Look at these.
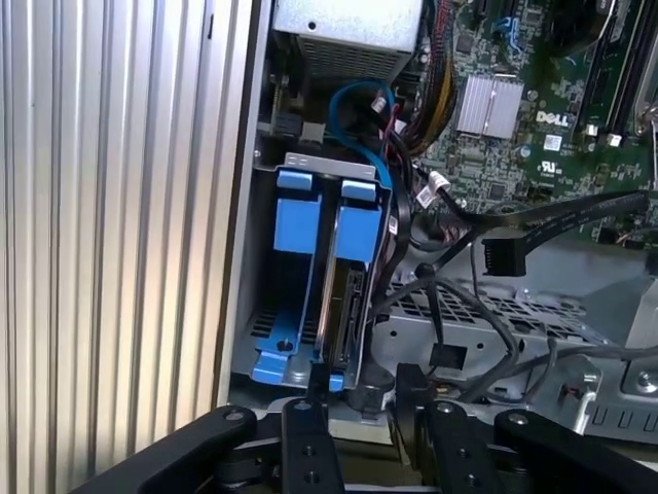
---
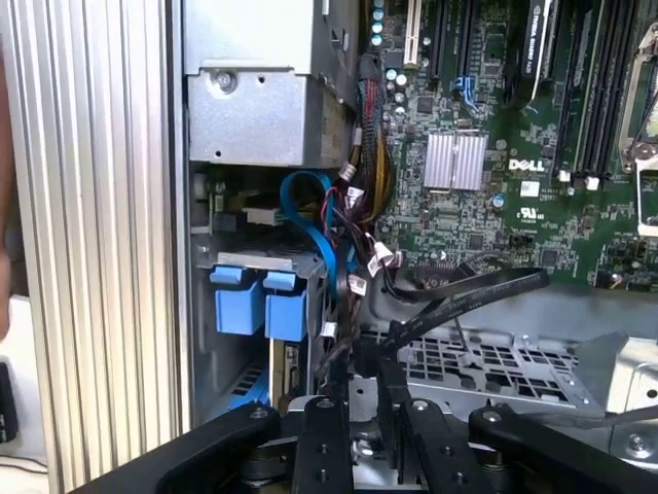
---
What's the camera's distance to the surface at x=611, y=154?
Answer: 29.5 centimetres
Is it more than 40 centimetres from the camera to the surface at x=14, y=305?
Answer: yes
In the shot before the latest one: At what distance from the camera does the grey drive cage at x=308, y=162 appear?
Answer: 19.4 centimetres
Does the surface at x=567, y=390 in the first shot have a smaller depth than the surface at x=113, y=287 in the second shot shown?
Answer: yes
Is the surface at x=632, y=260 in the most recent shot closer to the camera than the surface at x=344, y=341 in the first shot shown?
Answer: no
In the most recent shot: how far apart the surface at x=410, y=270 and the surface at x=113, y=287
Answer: 30.9 centimetres
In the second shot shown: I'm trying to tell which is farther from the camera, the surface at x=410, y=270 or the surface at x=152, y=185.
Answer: the surface at x=152, y=185
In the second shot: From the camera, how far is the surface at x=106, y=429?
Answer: 47.0 centimetres
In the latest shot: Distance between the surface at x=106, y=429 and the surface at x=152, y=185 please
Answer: 29.4 centimetres
